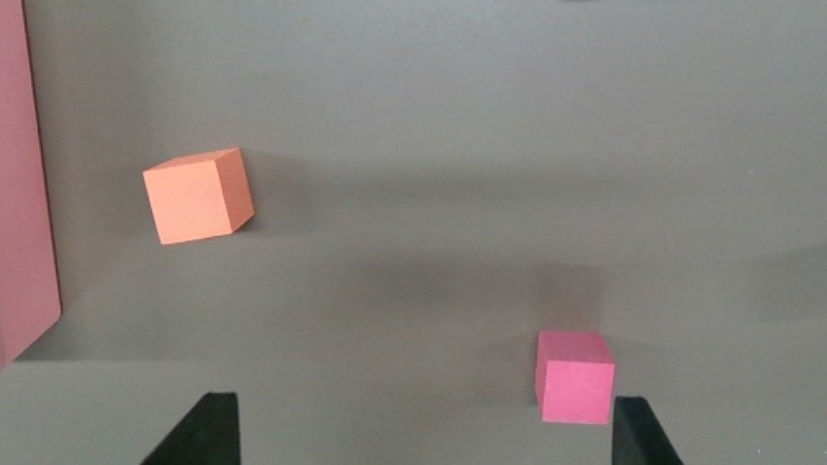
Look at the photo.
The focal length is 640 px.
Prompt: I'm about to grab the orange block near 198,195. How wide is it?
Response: 7.8 cm

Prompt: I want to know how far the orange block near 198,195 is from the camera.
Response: 50.5 cm

